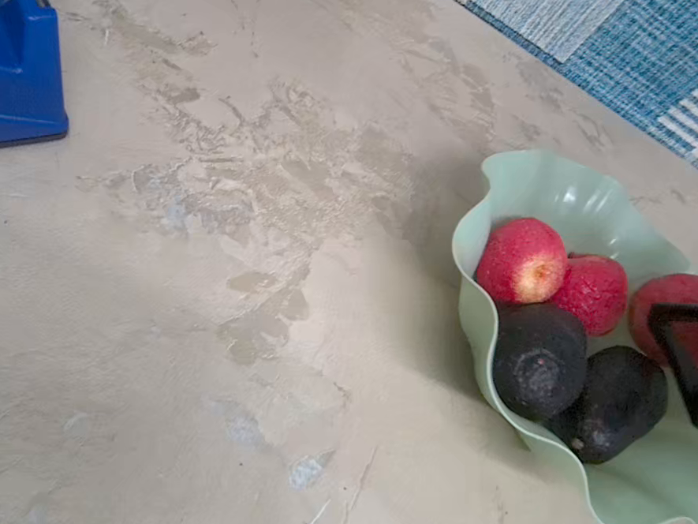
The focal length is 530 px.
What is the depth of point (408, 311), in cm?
33.2
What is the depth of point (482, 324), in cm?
28.2
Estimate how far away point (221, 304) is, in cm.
27.7
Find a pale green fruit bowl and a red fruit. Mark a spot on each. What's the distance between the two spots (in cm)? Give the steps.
Pale green fruit bowl: at (666, 480), depth ≈ 30.7 cm
Red fruit: at (520, 274), depth ≈ 32.2 cm
Difference in the image plane ≈ 13.8 cm
Depth difference = 32.2 - 30.7 = 1.5 cm
Total distance = sqrt(difference in the image plane^2 + depth difference^2) = sqrt(13.8^2 + 1.5^2) = 13.9 cm
